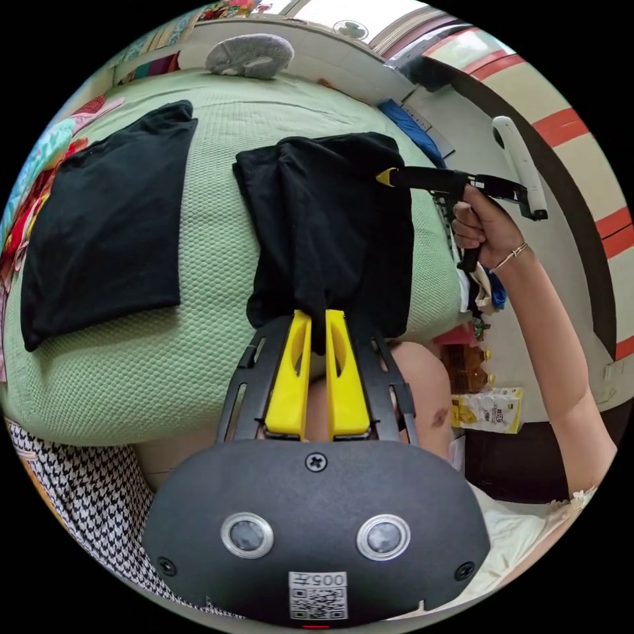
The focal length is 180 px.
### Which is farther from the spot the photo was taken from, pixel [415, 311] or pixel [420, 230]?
pixel [420, 230]

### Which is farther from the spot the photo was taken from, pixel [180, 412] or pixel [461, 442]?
pixel [461, 442]

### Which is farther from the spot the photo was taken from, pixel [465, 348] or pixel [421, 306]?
pixel [465, 348]

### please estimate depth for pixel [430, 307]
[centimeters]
about 42.6cm

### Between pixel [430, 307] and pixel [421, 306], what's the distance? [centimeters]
about 4.2cm

